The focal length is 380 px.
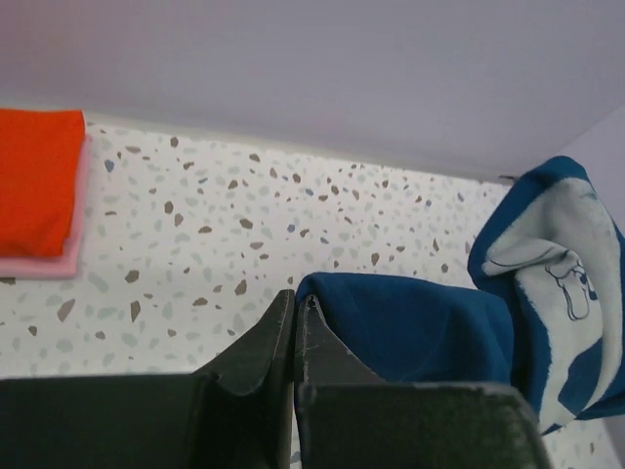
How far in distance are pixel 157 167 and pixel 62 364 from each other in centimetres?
29.0

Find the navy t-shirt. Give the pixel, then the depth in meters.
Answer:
[420,332], 0.156 meters

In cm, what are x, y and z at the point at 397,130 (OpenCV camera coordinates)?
(14.4, -19.5, 69.3)

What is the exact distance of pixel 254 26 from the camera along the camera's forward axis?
484 millimetres

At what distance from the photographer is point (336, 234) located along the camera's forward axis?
2.056 ft

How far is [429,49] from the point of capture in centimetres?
54.5

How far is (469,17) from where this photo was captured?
50.6 cm

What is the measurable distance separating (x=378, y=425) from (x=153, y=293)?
50.5cm

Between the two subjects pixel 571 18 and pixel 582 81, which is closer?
pixel 571 18

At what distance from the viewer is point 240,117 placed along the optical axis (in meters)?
0.62

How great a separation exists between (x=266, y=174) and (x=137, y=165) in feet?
0.64

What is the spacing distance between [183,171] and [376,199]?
0.33m

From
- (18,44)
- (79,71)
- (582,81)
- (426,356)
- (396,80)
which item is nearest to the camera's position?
(426,356)

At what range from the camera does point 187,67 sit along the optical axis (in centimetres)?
52.6

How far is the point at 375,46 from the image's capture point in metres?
0.53

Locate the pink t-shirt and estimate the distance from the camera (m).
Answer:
[39, 266], 0.436 m

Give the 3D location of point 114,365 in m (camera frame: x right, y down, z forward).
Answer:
(-0.234, 0.147, 0.433)

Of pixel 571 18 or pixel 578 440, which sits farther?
pixel 578 440

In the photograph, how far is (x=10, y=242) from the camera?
40.7cm
